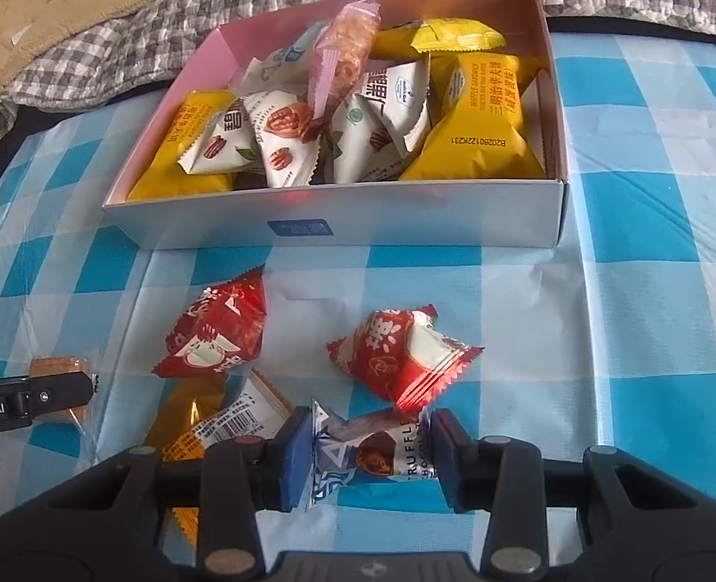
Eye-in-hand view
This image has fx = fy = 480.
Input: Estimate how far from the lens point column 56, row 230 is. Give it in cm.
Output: approximately 35.2 centimetres
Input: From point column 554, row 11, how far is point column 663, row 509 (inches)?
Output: approximately 13.4 inches
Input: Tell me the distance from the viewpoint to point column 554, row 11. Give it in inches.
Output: approximately 11.3 inches
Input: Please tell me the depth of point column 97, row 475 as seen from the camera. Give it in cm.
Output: approximately 7.5 centimetres
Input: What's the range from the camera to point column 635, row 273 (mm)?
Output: approximately 198 millimetres
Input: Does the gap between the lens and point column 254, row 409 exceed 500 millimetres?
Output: no
